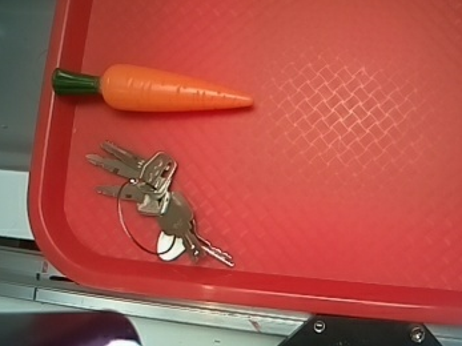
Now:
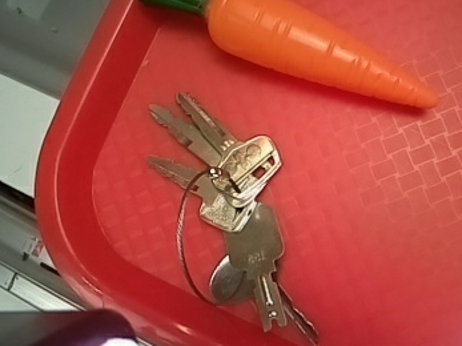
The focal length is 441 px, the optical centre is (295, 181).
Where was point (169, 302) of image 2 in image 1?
[136, 269]
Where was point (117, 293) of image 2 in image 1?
[103, 274]
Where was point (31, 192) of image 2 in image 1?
[29, 234]
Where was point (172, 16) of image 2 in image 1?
[82, 96]
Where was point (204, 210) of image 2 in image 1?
[139, 208]
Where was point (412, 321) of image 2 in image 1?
[284, 231]
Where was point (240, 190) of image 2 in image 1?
[156, 188]
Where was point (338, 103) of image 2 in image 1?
[200, 117]
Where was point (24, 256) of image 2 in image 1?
[37, 275]
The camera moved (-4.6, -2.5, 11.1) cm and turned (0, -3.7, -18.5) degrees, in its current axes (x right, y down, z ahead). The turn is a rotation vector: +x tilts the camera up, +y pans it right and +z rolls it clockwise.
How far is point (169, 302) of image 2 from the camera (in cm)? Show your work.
Same point in image 1: (136, 269)
Lens distortion: small
Without the rotation = (136, 269) rotated by (0, 3.7, 18.5) degrees = (148, 218)
Disparity in y = 218 - 302 = -84 px
Pixels from centre = 218 - 181 = 37 px
Depth = (focal length * move down - pixels from centre * move ahead) / disparity = (441 * (-2.5) - 37 * 11.1) / (-84) = (-1102.5 - 410.7) / (-84) = -1513.2 / (-84) = 18.0 cm
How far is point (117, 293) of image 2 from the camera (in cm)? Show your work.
Same point in image 1: (103, 274)
Lens distortion: small
Without the rotation = (103, 274) rotated by (0, 3.7, 18.5) degrees = (117, 212)
Disparity in y = 212 - 293 = -81 px
Pixels from centre = 212 - 181 = 31 px
Depth = (focal length * move down - pixels from centre * move ahead) / disparity = (441 * (-2.5) - 31 * 11.1) / (-81) = (-1102.5 - 344.1) / (-81) = -1446.6 / (-81) = 17.9 cm
